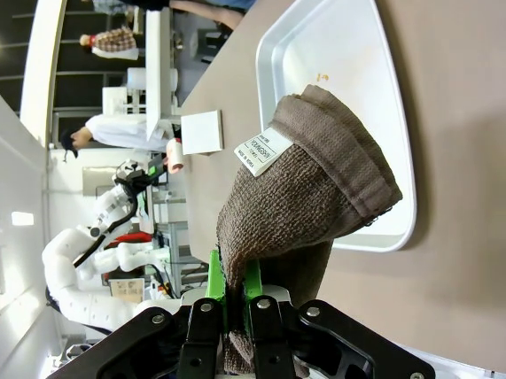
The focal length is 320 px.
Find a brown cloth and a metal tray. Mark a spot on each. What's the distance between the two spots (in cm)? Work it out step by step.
Brown cloth: pixel (331, 183), depth ≈ 12.1 cm
Metal tray: pixel (327, 42), depth ≈ 41.3 cm
Difference in the image plane ≈ 21.4 cm
Depth difference = 41.3 − 12.1 = 29.2 cm
Total distance = √(difference in the image plane² + depth difference²) = √(21.4² + 29.2²) = 36.2 cm
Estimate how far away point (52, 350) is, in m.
4.23
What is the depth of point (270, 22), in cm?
56.4
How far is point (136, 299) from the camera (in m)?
3.05
